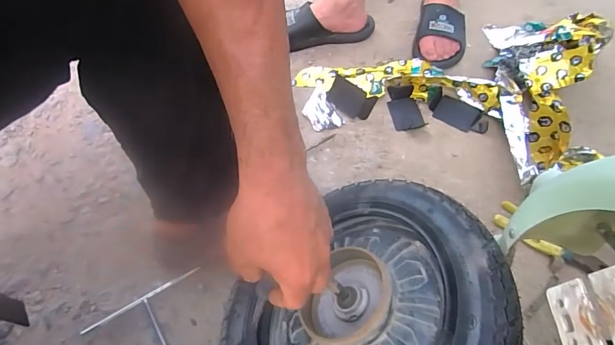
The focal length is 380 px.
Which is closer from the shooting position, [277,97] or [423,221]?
[277,97]

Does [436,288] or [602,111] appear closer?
[436,288]

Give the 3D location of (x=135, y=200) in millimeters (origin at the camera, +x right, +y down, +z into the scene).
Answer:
(-309, 50, 684)

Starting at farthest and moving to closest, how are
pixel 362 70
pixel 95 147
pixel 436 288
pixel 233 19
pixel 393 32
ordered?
pixel 393 32, pixel 362 70, pixel 95 147, pixel 436 288, pixel 233 19

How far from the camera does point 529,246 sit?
0.632 meters

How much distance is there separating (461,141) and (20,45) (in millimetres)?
705

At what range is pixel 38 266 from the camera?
61.9 centimetres

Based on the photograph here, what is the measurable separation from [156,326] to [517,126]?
720mm

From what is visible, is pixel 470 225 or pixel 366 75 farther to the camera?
pixel 366 75

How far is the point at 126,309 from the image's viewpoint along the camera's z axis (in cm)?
58.2

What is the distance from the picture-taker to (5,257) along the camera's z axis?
2.055 ft

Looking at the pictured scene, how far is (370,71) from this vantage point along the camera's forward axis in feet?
2.720

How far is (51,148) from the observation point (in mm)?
759

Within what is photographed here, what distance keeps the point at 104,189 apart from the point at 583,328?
0.721 metres

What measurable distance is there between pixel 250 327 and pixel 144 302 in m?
0.195

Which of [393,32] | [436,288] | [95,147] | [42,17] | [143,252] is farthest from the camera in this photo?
[393,32]

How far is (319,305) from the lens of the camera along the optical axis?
49.0cm

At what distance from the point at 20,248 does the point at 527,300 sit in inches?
32.63

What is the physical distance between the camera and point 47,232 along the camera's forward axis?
0.657 metres

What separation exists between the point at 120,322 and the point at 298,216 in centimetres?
44.5

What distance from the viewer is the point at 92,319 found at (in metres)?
0.580

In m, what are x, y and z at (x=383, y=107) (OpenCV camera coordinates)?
(0.159, -0.137, 0.799)

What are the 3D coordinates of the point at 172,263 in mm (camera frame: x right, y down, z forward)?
(-218, 146, 614)
